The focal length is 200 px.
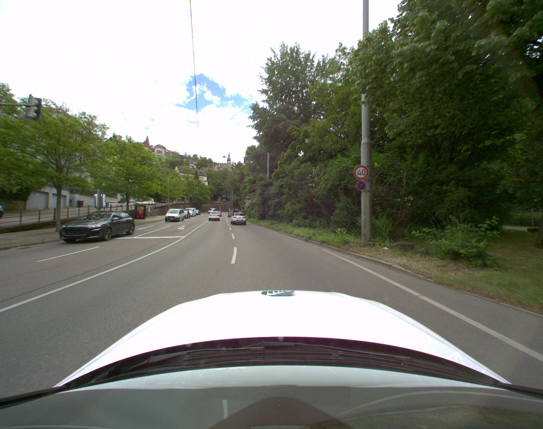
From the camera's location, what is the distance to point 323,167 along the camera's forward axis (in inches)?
659

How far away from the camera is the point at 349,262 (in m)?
6.21

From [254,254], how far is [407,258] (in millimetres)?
5042

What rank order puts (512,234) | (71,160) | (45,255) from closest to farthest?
(45,255) < (512,234) < (71,160)

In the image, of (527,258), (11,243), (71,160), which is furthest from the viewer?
(71,160)

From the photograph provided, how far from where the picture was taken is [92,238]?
11478 mm

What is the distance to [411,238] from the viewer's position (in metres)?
9.46

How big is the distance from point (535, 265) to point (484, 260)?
1.20 meters

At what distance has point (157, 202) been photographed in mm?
64966

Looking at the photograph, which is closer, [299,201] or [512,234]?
[512,234]

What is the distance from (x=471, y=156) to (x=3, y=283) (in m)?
19.0

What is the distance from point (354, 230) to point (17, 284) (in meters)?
11.4

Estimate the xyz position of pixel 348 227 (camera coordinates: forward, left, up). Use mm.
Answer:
(10452, -3740, -723)

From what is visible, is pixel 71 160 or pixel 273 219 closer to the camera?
pixel 71 160

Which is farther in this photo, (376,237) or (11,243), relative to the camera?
(11,243)

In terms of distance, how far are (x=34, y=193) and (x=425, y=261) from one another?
3928 centimetres

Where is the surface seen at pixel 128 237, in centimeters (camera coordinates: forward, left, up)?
(1384, 1001, -161)

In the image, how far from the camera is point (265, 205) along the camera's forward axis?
27007 millimetres

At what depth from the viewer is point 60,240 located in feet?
39.4

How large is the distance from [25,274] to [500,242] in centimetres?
1600

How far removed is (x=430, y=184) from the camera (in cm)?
1054

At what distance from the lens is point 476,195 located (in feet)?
30.0

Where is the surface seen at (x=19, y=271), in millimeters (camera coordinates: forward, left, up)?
(5986, 7543, -1694)
